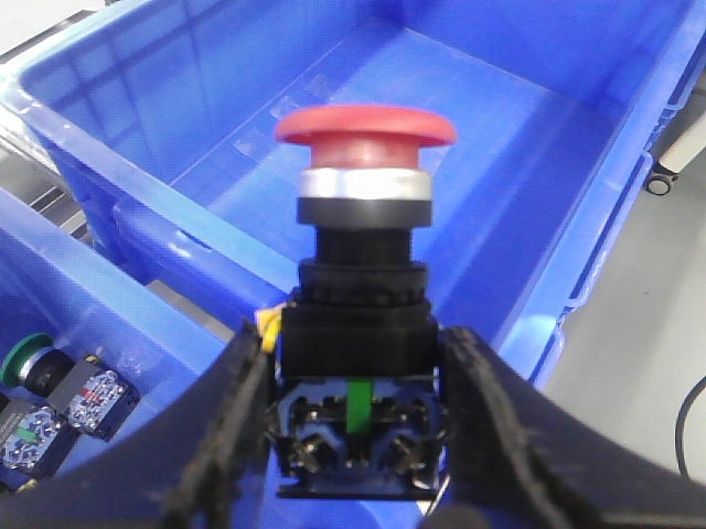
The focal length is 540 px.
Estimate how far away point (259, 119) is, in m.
0.511
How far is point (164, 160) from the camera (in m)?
0.436
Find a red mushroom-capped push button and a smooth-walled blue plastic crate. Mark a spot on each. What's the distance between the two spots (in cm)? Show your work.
Red mushroom-capped push button: at (354, 137), depth: about 10.6 cm
Smooth-walled blue plastic crate: at (156, 101), depth: about 39.5 cm
Offset across the image: about 16.4 cm
Depth offset = 39.5 - 10.6 = 28.9 cm
Straight-line distance = sqrt(offset across the image^2 + depth offset^2) = sqrt(16.4^2 + 28.9^2) = 33.2 cm
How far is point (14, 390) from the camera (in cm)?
33.7
